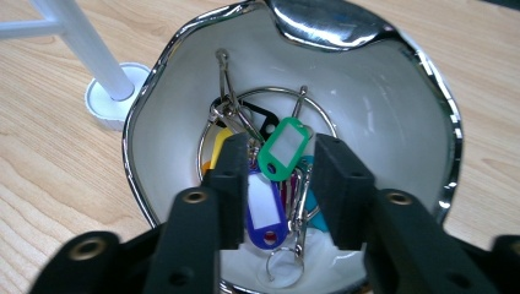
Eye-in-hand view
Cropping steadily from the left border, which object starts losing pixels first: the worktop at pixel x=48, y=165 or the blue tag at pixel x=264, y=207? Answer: the worktop
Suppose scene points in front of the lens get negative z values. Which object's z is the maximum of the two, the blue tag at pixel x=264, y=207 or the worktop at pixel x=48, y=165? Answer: the blue tag
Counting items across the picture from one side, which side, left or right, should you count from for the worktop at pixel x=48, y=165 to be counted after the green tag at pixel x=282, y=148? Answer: right
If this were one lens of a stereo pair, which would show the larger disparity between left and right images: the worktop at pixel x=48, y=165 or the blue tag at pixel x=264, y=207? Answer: the blue tag
